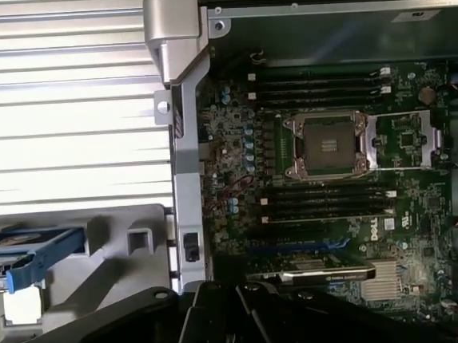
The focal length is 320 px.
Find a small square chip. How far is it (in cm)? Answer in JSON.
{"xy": [328, 141], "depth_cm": 35.4}
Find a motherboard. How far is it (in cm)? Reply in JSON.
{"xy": [325, 162], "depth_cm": 35.6}
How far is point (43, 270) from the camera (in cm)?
25.5
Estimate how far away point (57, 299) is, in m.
0.375
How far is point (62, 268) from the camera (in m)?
0.374
